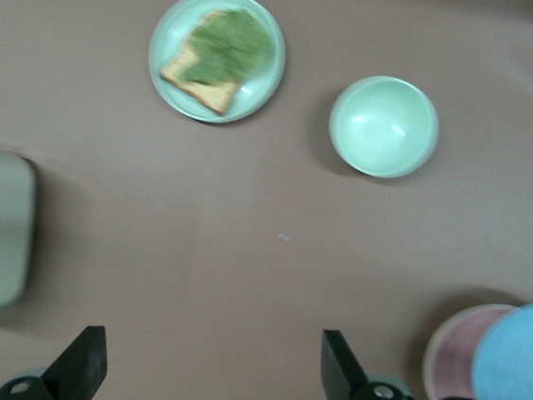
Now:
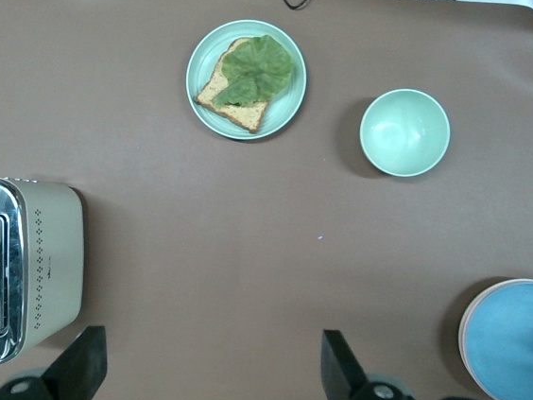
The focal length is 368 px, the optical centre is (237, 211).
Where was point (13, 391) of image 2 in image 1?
on the gripper
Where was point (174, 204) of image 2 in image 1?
[130, 186]
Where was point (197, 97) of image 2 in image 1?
[161, 72]
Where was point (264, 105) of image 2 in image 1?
[232, 85]
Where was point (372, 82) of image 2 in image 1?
[356, 69]
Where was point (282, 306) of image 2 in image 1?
[234, 307]
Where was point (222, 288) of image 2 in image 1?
[172, 281]
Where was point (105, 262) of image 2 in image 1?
[53, 241]
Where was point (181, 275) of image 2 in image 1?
[131, 263]
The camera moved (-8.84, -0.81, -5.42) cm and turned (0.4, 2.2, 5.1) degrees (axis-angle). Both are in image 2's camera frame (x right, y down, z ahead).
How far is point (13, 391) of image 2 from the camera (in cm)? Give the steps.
Match in image 1: it moves with the camera, so can't triangulate
Estimated depth ≈ 10.3 cm
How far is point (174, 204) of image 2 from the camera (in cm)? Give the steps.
Match in image 1: (130, 186)
Lens distortion: small
With the camera's turn undone = (130, 186) rotated by (-0.4, -2.2, -5.1) degrees = (113, 199)
Shift in x = 113 - 174 = -61 px
Pixels from centre = 113 - 237 = -124 px
Depth = (focal length · move right - pixels from centre · move ahead) / shift = (368 · (-8.84) - (-124) · (-5.42)) / (-61) = (-3253.12 - 672.08) / (-61) = -3925.2 / (-61) = 64.3 cm
